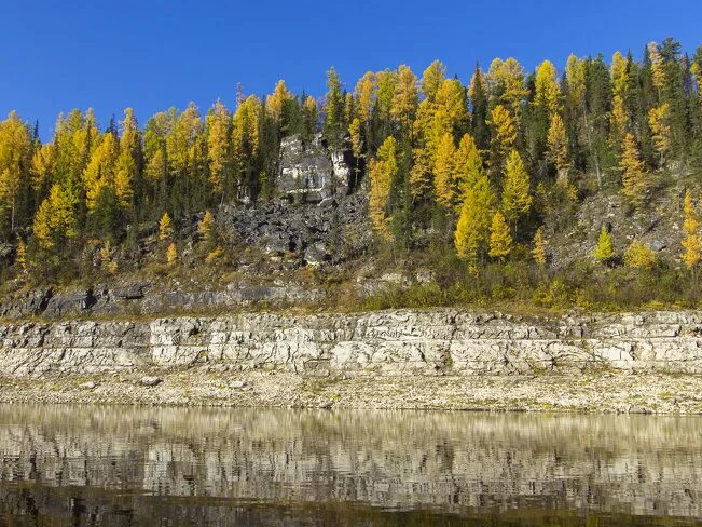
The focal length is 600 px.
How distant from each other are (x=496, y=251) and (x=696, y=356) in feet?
89.7

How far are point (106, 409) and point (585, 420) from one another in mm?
39076

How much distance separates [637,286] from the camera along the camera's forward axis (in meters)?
67.2

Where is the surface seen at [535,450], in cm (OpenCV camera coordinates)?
(849, 880, 2838)

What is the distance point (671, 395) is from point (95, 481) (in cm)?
4586

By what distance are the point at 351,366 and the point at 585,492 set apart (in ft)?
140

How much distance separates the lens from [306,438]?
32.4 metres

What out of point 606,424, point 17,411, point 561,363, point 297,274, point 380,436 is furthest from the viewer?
point 297,274

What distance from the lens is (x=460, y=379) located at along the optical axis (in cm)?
5670

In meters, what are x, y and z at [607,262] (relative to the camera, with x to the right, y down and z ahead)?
(30.23, 0.26, 74.98)

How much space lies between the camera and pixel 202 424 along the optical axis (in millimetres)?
39526

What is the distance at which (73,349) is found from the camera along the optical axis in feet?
221

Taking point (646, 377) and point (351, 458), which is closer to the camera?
point (351, 458)

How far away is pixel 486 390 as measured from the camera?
5421 centimetres

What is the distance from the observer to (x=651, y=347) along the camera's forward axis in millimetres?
56816

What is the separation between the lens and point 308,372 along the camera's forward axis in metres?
61.2

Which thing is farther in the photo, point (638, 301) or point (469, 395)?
point (638, 301)

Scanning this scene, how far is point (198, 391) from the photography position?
192 feet

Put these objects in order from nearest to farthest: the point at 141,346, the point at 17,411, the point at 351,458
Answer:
the point at 351,458, the point at 17,411, the point at 141,346

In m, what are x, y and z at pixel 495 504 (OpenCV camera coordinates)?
(4.12, 7.00, 17.37)

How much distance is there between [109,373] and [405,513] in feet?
182

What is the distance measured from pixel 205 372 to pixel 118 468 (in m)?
40.9

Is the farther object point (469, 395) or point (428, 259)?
point (428, 259)
